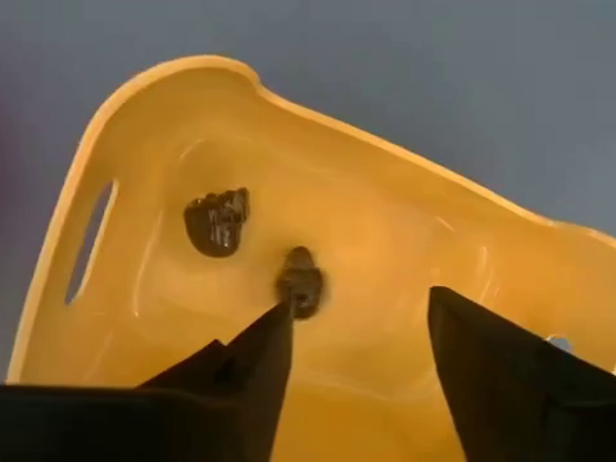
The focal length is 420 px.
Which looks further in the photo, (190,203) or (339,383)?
(339,383)

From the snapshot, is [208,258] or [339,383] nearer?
[208,258]

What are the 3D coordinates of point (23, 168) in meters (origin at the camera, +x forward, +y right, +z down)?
(0.134, -0.092, -0.020)

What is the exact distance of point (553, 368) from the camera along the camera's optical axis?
6.4cm

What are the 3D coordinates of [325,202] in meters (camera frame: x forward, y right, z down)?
(0.154, 0.006, -0.011)

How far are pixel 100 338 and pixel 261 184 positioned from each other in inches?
2.78

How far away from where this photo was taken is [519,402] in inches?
2.56

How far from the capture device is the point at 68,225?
0.087m

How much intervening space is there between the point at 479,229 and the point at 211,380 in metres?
0.130

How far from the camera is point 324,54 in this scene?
0.479 feet

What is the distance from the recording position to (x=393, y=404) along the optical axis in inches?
6.87

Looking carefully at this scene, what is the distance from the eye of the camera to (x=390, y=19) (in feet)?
0.487

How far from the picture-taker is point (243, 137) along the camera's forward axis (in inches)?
5.48

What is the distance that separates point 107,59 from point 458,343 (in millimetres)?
132

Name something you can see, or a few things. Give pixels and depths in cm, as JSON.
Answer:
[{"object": "yellow tray", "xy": [463, 217], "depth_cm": 15.5}]

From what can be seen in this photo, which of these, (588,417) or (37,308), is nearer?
(588,417)

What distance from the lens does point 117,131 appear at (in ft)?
0.289

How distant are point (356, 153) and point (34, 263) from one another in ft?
0.375
